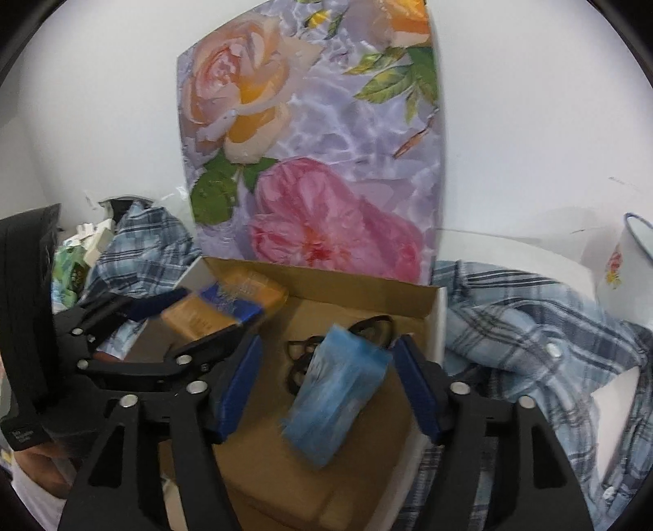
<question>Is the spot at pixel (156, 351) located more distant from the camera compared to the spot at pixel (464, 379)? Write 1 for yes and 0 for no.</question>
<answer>1</answer>
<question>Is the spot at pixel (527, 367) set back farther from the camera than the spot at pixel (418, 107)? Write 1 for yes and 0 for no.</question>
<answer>0</answer>
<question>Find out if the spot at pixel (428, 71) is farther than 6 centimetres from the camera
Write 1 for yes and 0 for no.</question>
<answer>1</answer>
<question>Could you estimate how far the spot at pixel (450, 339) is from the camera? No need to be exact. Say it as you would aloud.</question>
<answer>Sixteen centimetres.</answer>
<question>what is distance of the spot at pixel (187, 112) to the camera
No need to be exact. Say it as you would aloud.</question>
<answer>Twenty-two centimetres.</answer>
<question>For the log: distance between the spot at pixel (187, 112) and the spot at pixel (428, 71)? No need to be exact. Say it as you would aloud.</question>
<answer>Twenty-seven centimetres.</answer>
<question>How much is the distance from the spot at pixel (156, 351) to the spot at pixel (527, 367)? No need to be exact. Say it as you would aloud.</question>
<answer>Thirty centimetres.</answer>
